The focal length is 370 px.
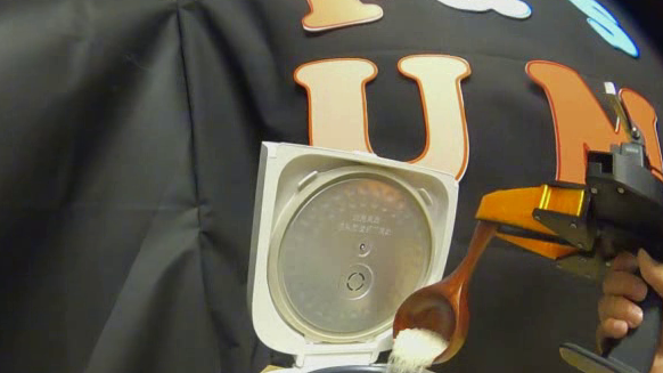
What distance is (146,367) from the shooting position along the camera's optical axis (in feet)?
1.81

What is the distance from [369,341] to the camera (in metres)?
0.42

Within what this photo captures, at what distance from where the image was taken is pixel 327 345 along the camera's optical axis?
1.298 feet

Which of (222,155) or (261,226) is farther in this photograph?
(222,155)

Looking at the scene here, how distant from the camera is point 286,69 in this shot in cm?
79.9

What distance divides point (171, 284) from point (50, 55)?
0.58 meters

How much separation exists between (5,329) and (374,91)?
805 millimetres

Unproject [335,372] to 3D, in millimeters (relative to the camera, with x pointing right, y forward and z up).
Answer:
(20, 367, -230)

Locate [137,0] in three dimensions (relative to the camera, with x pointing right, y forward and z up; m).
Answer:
(-0.434, 0.797, 0.620)

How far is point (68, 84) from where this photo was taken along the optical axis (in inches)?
21.02

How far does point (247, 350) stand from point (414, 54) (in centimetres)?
77.2

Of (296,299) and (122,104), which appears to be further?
(122,104)

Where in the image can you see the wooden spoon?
(435, 306)

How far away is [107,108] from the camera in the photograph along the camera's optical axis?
2.053 ft

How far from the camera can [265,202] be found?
34.9 centimetres

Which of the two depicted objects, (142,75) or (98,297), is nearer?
(98,297)

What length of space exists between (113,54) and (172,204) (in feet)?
1.37

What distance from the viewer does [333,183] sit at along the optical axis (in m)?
0.39
